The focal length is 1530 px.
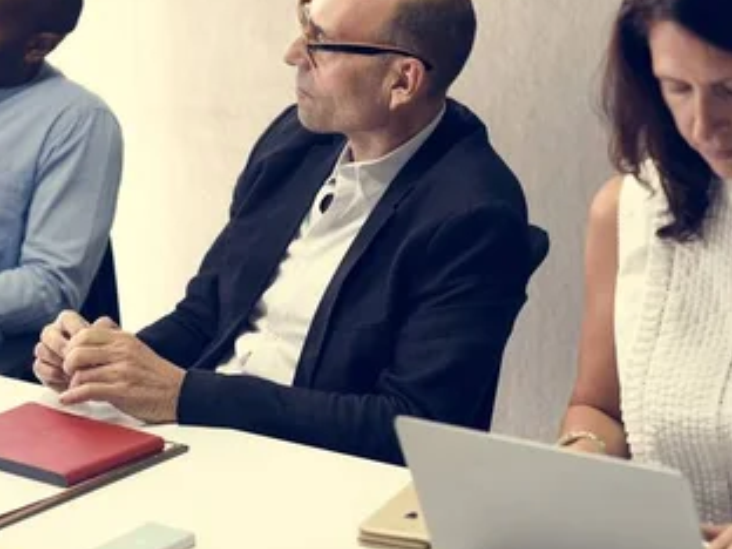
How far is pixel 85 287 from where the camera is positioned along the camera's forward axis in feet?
9.08

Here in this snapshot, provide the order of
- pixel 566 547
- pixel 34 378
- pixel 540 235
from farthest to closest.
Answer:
pixel 34 378 > pixel 540 235 > pixel 566 547

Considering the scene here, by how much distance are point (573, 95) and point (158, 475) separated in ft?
4.42

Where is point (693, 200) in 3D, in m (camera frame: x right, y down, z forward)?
(0.40, -0.09, 1.89)

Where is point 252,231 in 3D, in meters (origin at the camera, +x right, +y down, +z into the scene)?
(-0.18, -0.07, 2.47)

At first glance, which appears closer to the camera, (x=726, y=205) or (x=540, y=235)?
(x=726, y=205)

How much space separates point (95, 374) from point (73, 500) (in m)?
0.29

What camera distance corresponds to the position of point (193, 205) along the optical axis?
352cm

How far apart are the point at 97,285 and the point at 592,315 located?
1.15 m

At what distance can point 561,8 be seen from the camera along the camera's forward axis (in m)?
2.82

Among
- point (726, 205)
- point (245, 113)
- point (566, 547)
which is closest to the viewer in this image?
point (566, 547)

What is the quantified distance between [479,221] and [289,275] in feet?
1.29

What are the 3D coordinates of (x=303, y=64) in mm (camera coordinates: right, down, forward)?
(-97, -329, 2387)

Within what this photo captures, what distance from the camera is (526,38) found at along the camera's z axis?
2.87 m

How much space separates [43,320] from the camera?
8.83ft

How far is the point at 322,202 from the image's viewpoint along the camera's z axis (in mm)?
2434

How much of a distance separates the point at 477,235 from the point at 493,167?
15 cm

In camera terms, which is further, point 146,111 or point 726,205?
point 146,111

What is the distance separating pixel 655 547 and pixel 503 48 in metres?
1.73

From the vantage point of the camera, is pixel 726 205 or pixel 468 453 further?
pixel 726 205

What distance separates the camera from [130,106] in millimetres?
3594

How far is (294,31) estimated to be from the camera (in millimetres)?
3207

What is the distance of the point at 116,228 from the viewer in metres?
3.69
